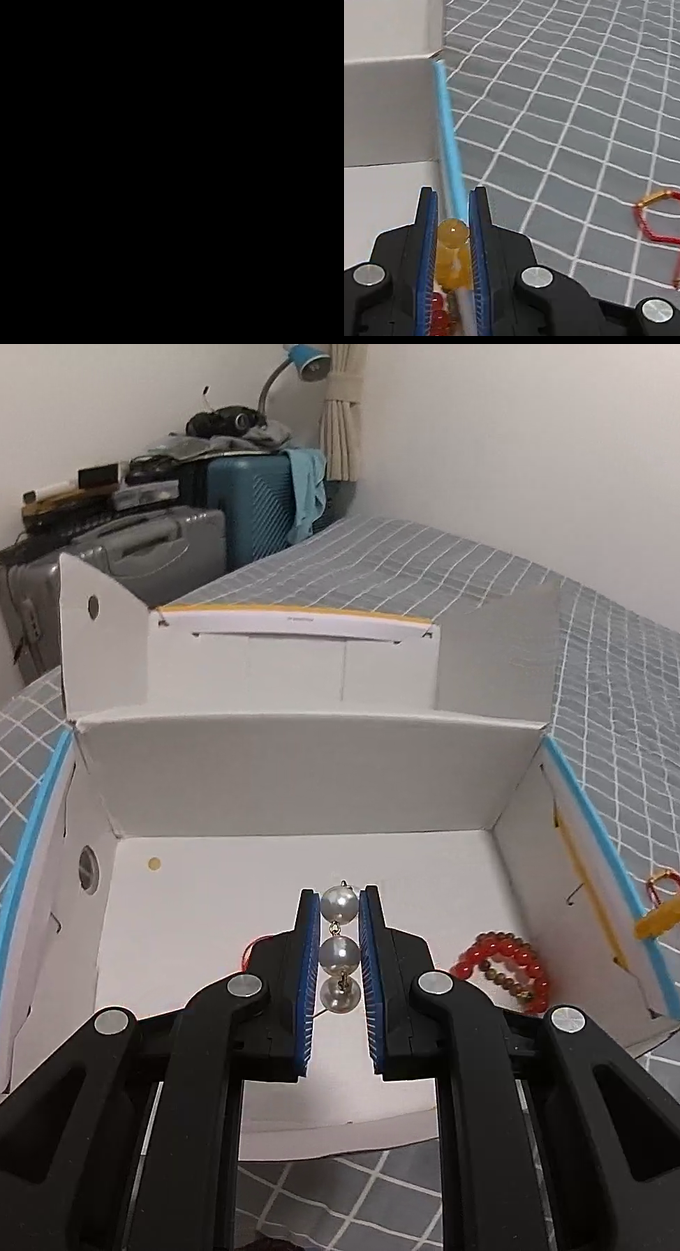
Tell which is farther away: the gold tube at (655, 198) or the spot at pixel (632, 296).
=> the gold tube at (655, 198)
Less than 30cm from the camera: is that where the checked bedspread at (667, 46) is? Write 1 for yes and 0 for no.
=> 0
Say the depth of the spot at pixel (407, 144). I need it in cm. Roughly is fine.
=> 34cm or so.
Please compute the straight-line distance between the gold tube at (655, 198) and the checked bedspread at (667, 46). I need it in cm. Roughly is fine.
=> Roughly 30cm in a straight line.
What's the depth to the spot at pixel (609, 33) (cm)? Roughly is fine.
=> About 55cm.
